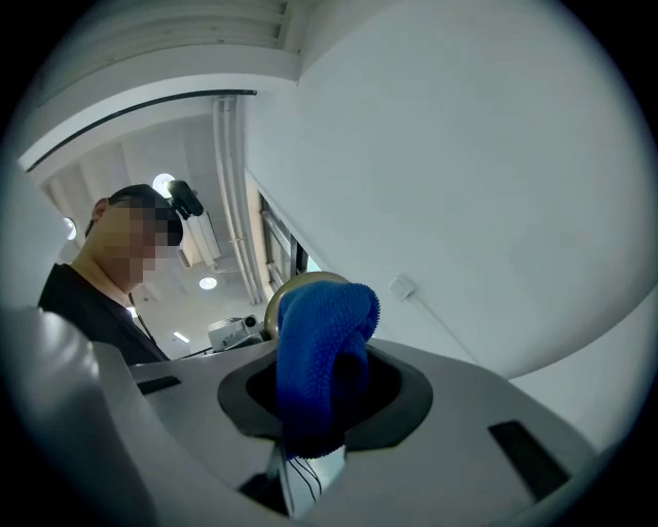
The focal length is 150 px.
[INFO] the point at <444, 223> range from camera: 398 mm
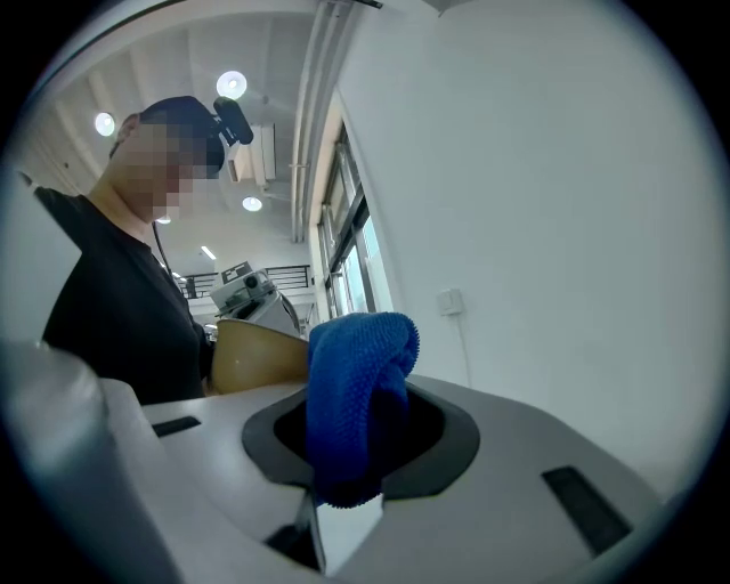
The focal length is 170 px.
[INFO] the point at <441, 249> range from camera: 600 mm
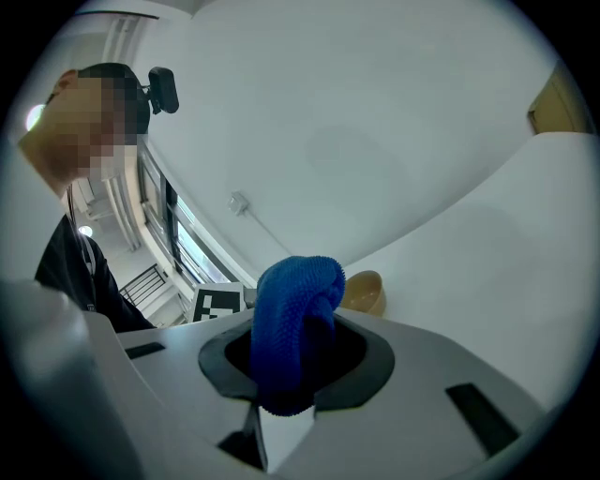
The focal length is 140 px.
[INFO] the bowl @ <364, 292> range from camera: 264 mm
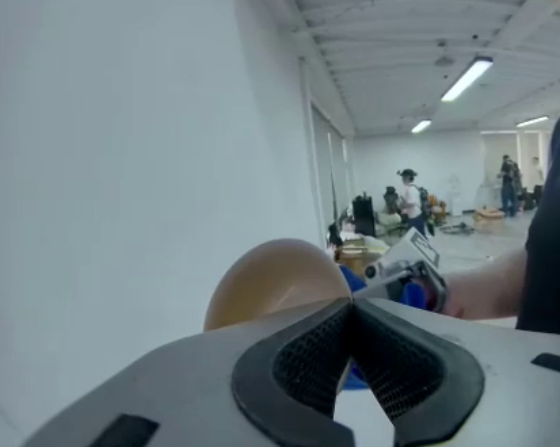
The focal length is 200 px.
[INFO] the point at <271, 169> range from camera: 1082 mm
